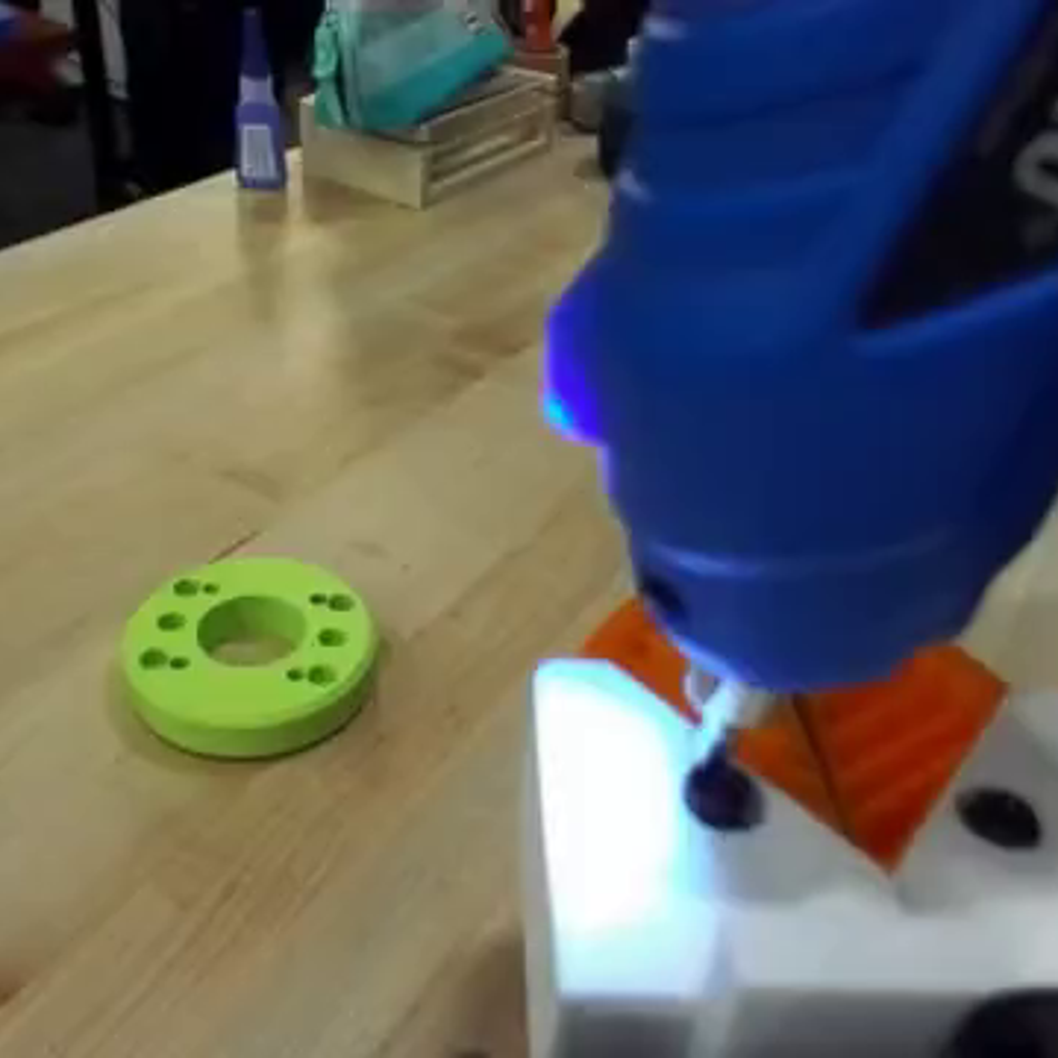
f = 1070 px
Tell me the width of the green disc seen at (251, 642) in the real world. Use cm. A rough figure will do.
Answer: around 9 cm
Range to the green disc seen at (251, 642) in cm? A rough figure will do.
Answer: around 40 cm
